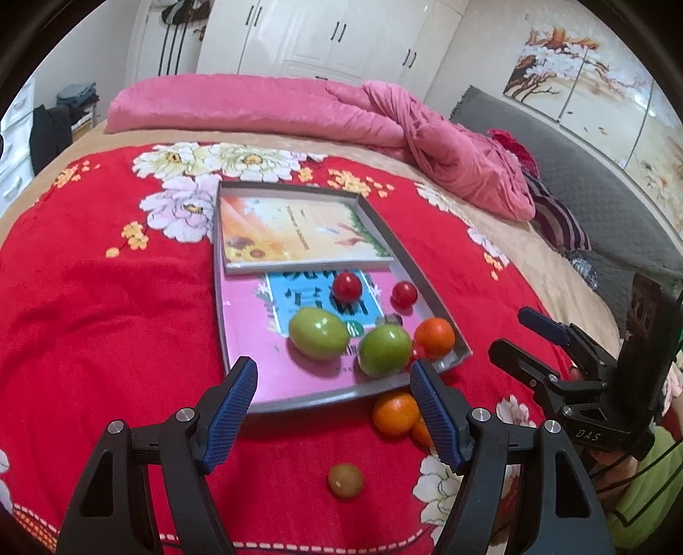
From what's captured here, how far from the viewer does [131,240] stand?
216mm

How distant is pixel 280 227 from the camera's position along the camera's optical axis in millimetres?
309

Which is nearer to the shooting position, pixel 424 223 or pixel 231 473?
pixel 231 473

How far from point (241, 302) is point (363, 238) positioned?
7.43 inches

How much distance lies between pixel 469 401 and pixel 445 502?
10.9 centimetres

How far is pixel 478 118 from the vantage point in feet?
4.92

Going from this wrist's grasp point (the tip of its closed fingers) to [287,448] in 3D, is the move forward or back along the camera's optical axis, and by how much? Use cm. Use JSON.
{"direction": "forward", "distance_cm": 3.1}

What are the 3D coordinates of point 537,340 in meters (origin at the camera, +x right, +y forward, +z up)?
(0.326, 0.331, -0.077)

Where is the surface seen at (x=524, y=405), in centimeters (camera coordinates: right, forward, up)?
(23.8, 24.7, -14.3)

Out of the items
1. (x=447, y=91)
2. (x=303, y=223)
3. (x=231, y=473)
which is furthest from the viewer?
(x=447, y=91)

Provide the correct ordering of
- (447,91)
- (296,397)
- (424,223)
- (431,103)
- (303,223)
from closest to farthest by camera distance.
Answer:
1. (296,397)
2. (303,223)
3. (424,223)
4. (447,91)
5. (431,103)

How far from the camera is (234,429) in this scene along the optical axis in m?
0.08

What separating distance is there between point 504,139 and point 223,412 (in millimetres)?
1922

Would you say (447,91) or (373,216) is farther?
(447,91)

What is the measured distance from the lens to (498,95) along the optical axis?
4.715 feet

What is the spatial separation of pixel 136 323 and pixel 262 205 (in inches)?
8.57

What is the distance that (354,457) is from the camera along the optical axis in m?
0.17

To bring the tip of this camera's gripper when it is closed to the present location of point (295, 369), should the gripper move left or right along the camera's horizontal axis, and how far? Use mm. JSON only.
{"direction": "left", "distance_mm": 32}

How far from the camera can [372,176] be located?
0.51 m

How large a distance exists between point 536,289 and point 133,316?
688mm

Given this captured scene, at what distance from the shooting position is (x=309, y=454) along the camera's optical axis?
16.3 centimetres

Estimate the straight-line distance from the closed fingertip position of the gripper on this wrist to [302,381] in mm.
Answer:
80

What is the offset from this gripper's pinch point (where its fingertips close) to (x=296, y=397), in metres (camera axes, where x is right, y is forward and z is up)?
(-0.030, 0.056, -0.045)

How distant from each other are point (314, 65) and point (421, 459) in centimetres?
282.8

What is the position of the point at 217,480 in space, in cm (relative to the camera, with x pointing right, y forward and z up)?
(-7.8, 12.7, -12.3)

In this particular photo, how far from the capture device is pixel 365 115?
677 mm
